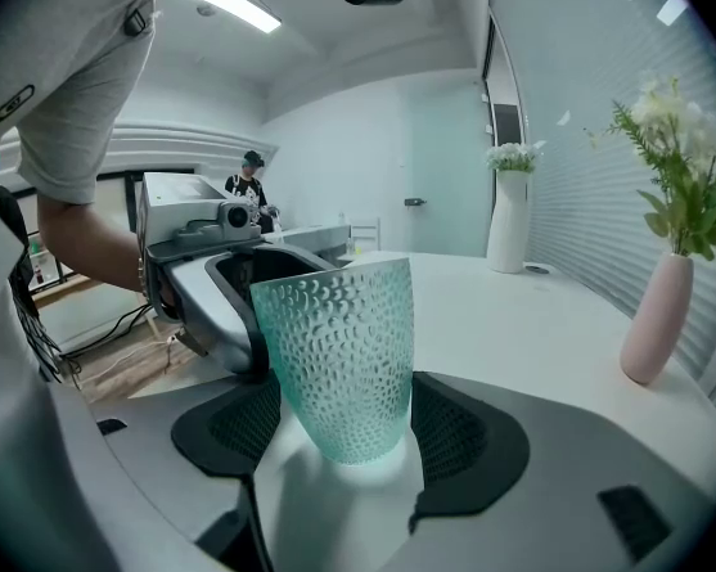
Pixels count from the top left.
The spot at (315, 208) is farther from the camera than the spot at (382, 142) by 0.7 m.
